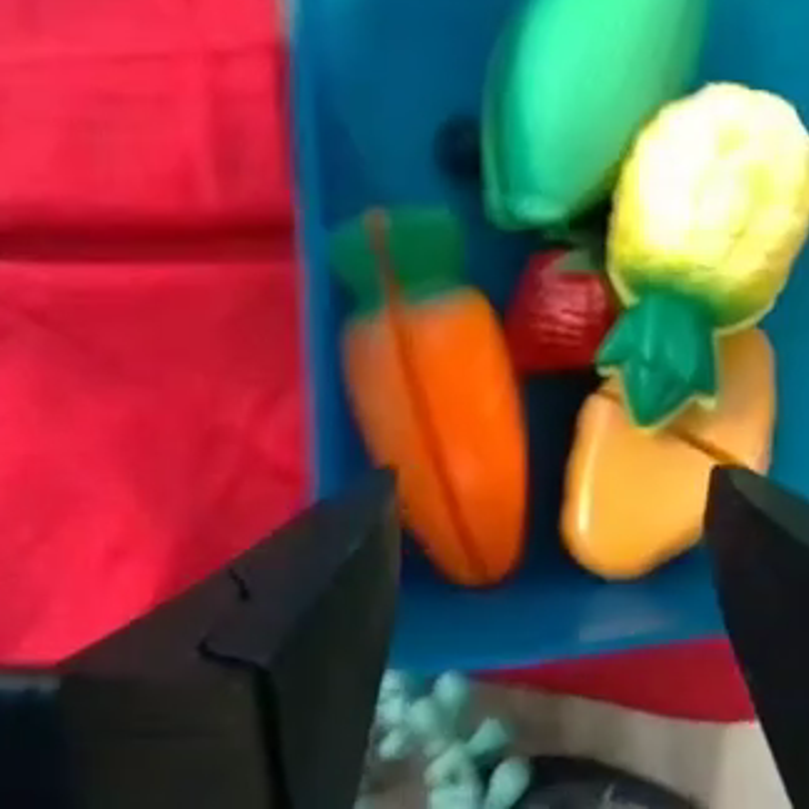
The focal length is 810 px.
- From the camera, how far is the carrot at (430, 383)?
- ~18.2 centimetres
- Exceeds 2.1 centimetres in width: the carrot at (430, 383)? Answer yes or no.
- Yes
